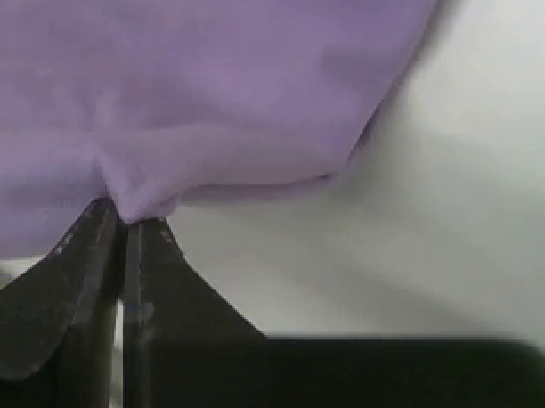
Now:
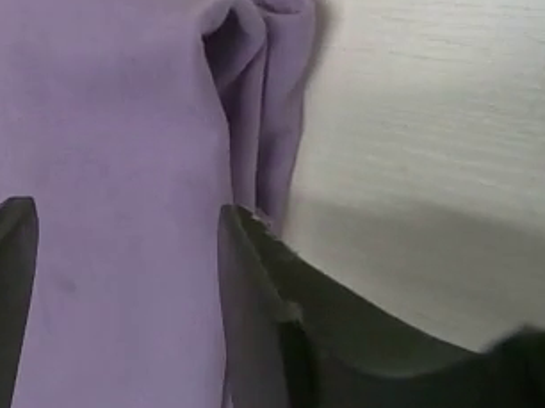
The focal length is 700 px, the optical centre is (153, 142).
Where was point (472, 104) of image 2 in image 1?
out of view
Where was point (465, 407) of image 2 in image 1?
on the gripper
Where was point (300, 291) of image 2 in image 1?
on the gripper
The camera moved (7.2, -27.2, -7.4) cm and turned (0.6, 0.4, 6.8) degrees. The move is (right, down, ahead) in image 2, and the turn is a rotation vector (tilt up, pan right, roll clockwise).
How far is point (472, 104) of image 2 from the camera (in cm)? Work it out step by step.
In image 1: out of view, so can't triangulate
Depth: about 18.7 cm
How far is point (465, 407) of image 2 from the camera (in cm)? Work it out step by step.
In image 1: it moves with the camera, so can't triangulate
Depth: about 3.3 cm
